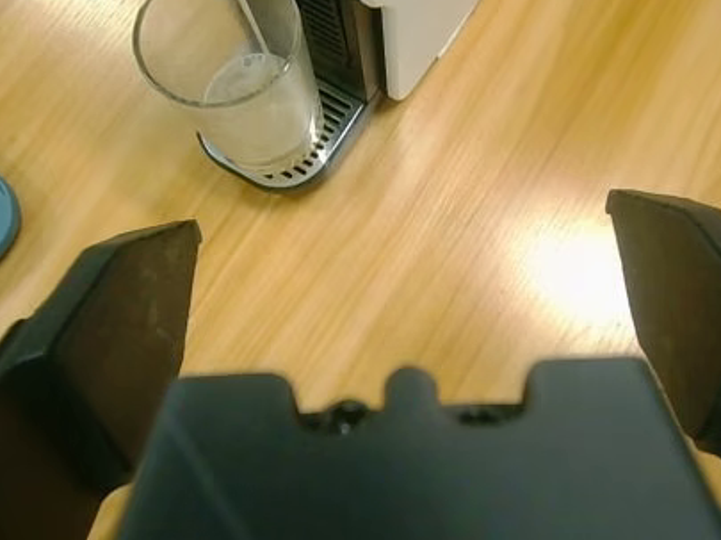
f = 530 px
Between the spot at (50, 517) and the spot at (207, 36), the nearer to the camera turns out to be the spot at (50, 517).
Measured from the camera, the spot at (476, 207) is 32 cm away.
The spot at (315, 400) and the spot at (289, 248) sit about 9 cm from each other.
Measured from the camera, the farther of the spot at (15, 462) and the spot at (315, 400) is the spot at (315, 400).
